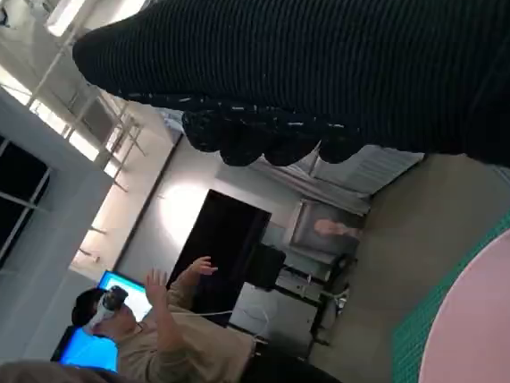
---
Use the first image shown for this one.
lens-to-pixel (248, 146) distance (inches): 5
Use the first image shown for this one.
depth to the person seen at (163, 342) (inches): 39
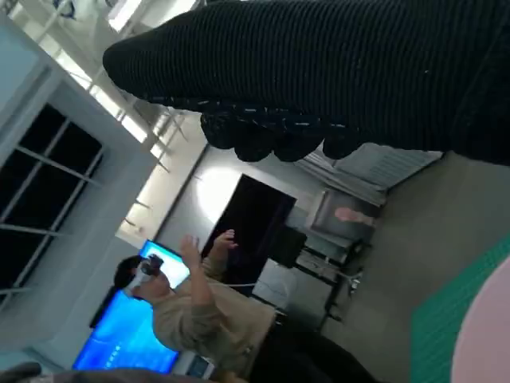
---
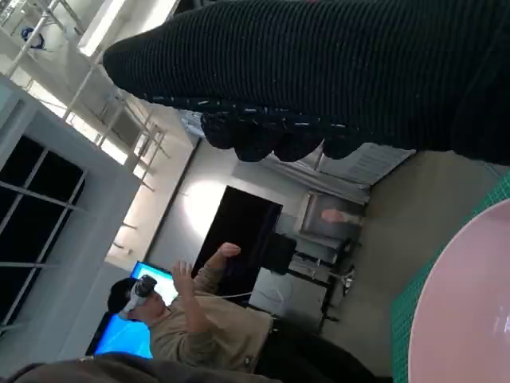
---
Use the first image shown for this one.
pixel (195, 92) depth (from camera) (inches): 3
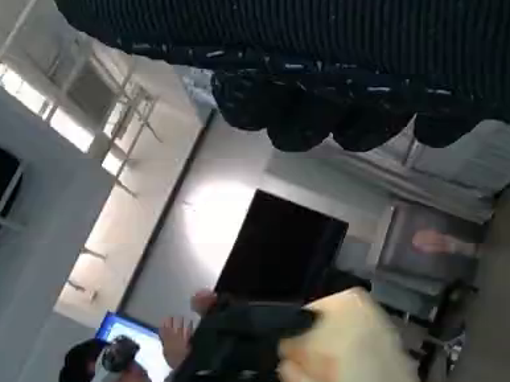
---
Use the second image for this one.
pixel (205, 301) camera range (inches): 42
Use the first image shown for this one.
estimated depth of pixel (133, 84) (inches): 3
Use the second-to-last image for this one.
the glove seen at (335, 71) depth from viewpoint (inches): 3
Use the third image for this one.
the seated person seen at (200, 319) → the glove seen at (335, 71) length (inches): 45
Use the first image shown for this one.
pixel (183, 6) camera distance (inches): 3
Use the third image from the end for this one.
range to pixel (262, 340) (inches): 45
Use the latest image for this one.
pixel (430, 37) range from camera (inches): 3
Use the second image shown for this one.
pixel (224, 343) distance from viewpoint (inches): 44
